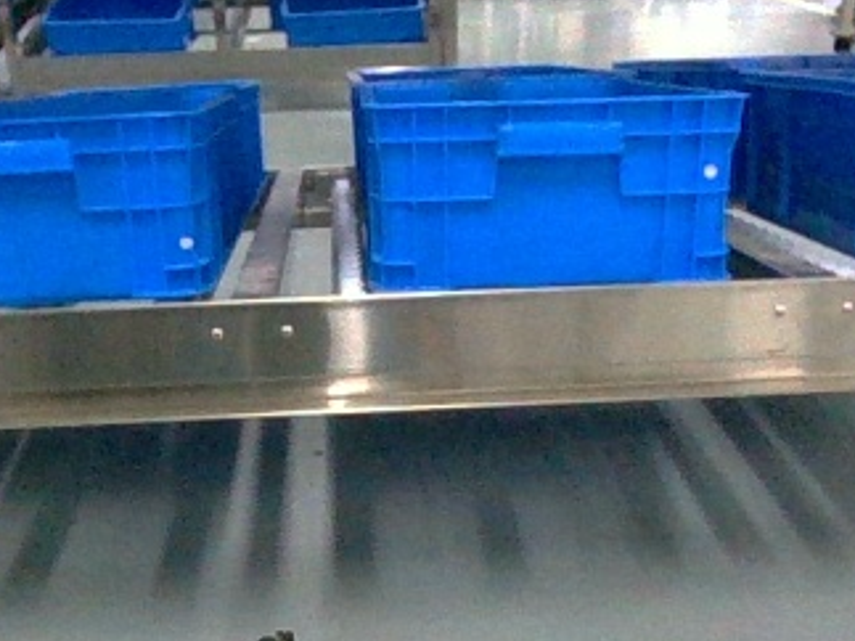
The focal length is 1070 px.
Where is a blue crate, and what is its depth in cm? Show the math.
Position in the image: (506, 178)
Opposite edges: (363, 181), (726, 171)
Span in the image = √((726 - 363)² + (181 - 171)²) = 363 px
Real span ≈ 30.8 cm
Depth = focal length × real span / span in the image = 1070 × 30.8 / 363 = 90.8 cm
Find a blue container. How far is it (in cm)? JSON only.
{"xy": [75, 197], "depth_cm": 92.6}
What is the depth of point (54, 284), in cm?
96.0
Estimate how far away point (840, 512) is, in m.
1.209
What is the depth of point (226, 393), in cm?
89.0
